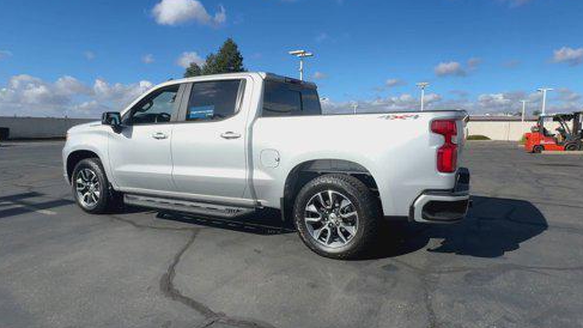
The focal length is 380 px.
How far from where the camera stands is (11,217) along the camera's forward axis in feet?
19.3

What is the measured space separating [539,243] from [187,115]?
4687 millimetres

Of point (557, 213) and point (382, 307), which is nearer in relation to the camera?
point (382, 307)

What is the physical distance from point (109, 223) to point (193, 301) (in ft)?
9.86

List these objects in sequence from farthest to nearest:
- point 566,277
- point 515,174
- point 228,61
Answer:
point 228,61
point 515,174
point 566,277

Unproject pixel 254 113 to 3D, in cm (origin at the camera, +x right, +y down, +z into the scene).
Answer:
(-43, -60, 444)

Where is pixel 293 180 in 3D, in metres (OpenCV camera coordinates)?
(0.03, 0.18, 4.28)

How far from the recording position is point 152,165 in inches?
205

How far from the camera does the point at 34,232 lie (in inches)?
198

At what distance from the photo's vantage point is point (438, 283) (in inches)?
134

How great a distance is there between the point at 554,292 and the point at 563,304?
23cm

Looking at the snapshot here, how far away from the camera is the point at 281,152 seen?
416 centimetres

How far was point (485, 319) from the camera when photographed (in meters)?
2.79

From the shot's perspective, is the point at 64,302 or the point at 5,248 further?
the point at 5,248

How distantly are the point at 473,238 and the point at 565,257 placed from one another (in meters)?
0.96

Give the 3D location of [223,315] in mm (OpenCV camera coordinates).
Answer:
(-516, 1148, 2879)

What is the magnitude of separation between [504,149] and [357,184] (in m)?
28.2

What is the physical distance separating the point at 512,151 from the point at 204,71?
32.4m

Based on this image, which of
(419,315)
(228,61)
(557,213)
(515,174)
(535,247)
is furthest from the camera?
(228,61)

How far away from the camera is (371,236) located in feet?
12.4

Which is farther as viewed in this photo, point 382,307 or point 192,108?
point 192,108

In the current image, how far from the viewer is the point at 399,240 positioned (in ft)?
15.3

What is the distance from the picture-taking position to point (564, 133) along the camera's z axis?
22266 mm
